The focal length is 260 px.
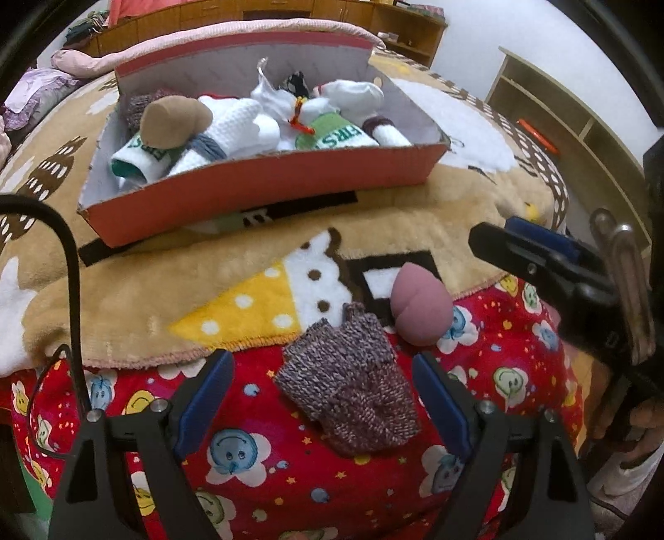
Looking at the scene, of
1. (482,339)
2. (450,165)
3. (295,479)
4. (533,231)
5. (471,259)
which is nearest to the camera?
(295,479)

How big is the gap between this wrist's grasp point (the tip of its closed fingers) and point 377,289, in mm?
57

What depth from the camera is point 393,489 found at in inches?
3.80

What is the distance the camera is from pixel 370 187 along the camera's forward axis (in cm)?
19.1

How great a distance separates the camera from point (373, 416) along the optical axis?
96 millimetres

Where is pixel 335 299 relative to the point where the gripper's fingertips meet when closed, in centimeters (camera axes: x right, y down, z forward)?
(0.8, -2.6, 2.2)

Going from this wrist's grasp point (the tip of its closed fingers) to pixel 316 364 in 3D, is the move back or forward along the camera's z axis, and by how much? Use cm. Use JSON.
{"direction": "back", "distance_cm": 2.6}

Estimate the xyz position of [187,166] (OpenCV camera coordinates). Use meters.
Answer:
(-0.087, -0.077, 0.137)

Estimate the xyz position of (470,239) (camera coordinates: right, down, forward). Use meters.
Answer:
(0.075, -0.023, 0.111)

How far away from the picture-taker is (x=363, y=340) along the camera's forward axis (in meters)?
0.115

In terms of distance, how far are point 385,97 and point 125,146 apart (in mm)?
260

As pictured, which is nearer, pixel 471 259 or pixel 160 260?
pixel 160 260

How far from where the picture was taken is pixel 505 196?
24.0cm

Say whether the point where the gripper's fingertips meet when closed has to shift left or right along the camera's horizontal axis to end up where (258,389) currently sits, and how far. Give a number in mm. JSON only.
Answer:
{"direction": "left", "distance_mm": 34}

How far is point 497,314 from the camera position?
16.8cm

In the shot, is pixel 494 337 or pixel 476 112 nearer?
pixel 494 337

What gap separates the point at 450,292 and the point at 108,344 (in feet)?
0.764

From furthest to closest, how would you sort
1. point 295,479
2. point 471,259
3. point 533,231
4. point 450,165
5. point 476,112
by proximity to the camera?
point 476,112 → point 450,165 → point 471,259 → point 533,231 → point 295,479

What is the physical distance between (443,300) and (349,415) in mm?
84

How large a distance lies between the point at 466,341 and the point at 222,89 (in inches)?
12.69

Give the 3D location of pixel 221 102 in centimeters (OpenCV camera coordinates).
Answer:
(-9.0, -16.3, 17.3)

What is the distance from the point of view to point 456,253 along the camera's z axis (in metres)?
0.185

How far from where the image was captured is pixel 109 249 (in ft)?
0.467

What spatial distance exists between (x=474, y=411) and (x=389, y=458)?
66 millimetres

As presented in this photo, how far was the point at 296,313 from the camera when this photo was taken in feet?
0.478

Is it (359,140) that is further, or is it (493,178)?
(493,178)

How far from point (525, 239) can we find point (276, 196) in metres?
0.151
